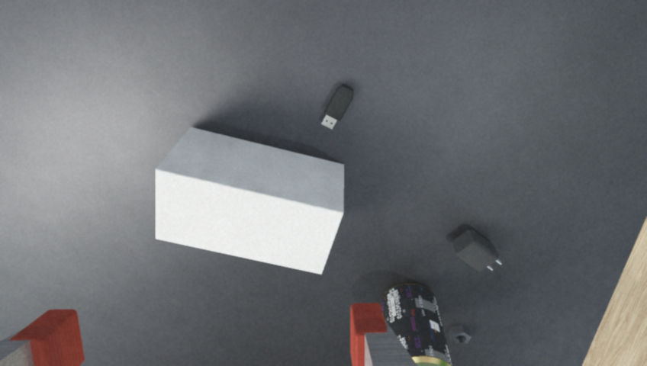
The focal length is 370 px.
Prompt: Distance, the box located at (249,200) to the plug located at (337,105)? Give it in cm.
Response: Approximately 12.1 centimeters

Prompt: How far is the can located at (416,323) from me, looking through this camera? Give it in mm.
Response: Approximately 435 millimeters

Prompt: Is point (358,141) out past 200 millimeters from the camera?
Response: Yes

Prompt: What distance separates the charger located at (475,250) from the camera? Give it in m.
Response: Approximately 0.419 meters

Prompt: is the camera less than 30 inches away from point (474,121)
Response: Yes

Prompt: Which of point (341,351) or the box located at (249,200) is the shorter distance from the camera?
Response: The box located at (249,200)

